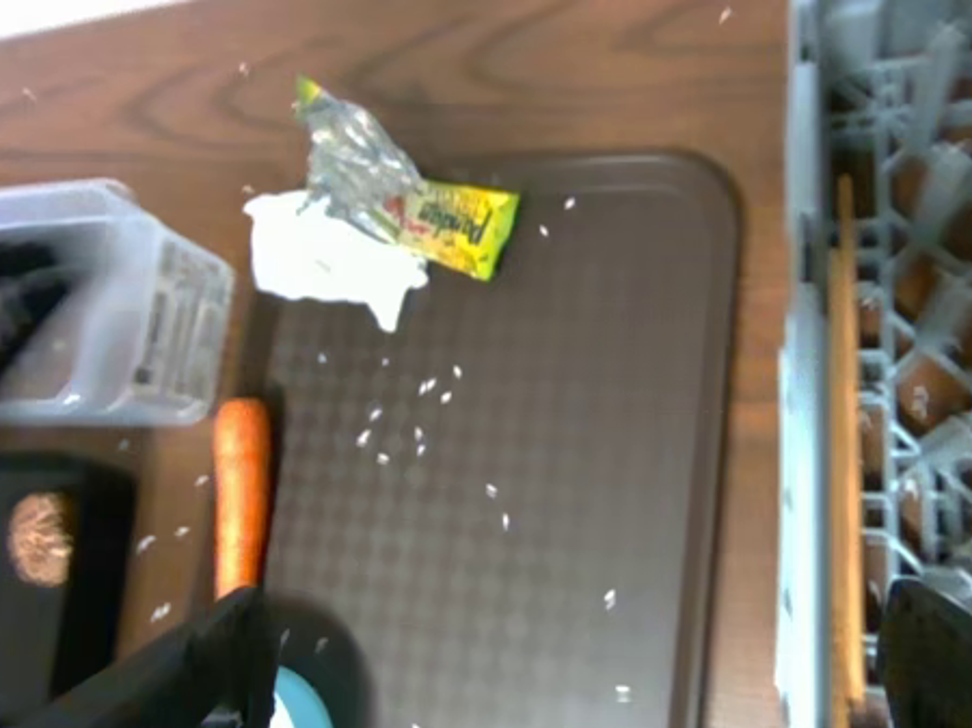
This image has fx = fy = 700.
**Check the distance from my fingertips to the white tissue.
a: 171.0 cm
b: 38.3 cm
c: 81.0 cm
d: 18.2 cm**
b

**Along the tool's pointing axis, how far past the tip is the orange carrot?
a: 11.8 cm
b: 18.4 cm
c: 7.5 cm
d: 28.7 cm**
d

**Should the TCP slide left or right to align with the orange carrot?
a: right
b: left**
b

